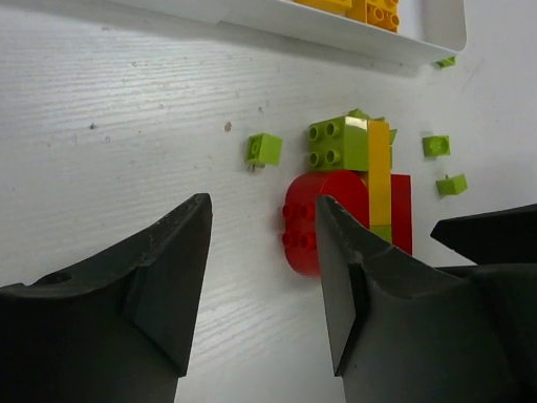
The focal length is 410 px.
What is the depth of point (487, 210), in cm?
37.0
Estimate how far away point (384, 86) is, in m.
0.307
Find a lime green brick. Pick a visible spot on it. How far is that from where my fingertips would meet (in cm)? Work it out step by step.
Where the fingertips would meet: pixel (268, 204), depth ~ 14.9 cm
Lime green brick: pixel (339, 140), depth ~ 24.1 cm
Ahead = object depth - fingertip depth = 24.1 - 14.9 = 9.2 cm
Right of the fingertips ~ 3.8 cm
Down from the fingertips ~ -2.7 cm
Distance = sqrt(ahead**2 + right**2 + down**2) = sqrt(9.2**2 + 3.8**2 + (-2.7)**2) = 10.3 cm
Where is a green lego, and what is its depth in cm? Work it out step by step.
Position in the image: (264, 147)
Edges: (262, 166), (266, 133)
Size in the image = sqrt((266 - 262)**2 + (166 - 133)**2) = 33 px
True size ~ 1.8 cm
Depth = focal length * true size / size in the image = 410 * 1.8 / 33 = 22.4 cm
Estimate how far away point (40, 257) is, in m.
0.175
